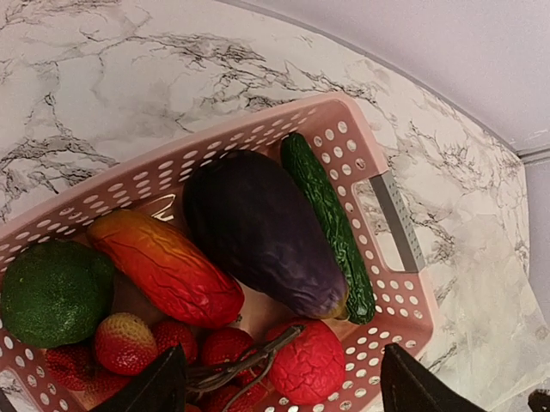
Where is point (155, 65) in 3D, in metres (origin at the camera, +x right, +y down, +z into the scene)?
(-0.109, -0.128, 0.216)

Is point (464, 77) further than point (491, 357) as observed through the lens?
No

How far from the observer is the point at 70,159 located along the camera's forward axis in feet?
0.595

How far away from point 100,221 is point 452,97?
0.522m

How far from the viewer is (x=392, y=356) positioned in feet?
0.271

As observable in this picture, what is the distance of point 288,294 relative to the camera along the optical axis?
18.0 centimetres

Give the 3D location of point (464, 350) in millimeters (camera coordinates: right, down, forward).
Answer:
(284, 214, 351)

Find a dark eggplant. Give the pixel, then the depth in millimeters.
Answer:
(259, 227), 166 millimeters

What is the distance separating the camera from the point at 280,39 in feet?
0.895

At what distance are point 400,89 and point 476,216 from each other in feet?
0.762

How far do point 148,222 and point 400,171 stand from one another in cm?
27.4

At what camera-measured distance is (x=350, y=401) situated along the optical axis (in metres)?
0.178

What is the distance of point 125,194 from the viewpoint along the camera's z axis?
0.506ft

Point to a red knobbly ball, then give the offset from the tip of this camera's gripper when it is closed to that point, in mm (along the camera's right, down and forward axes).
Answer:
[309,361], offset (18, 47, 82)

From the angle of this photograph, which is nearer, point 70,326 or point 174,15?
point 70,326

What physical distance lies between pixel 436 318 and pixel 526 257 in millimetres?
514

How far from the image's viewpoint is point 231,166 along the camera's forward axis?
0.551 ft

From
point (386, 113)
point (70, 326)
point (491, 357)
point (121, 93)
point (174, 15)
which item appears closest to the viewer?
point (70, 326)

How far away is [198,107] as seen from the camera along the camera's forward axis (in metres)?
0.229

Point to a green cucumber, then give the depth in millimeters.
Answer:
(331,223), 220 millimeters
